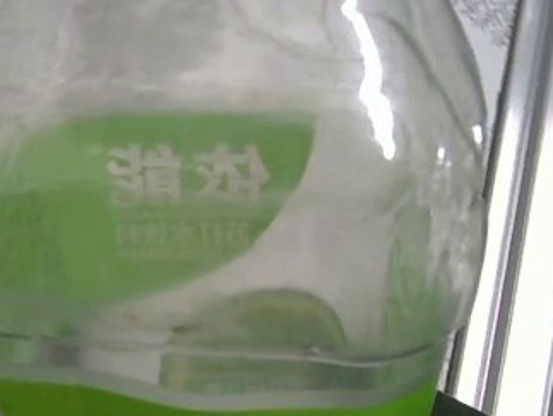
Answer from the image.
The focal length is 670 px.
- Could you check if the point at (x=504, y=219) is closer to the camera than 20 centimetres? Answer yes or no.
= No.
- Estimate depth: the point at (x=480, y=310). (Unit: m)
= 0.327
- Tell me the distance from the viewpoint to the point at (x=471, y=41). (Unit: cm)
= 36.3
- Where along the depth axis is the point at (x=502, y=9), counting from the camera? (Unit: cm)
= 37.0
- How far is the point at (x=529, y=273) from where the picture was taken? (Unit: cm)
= 33.3
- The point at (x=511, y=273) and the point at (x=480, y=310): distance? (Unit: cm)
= 2.4
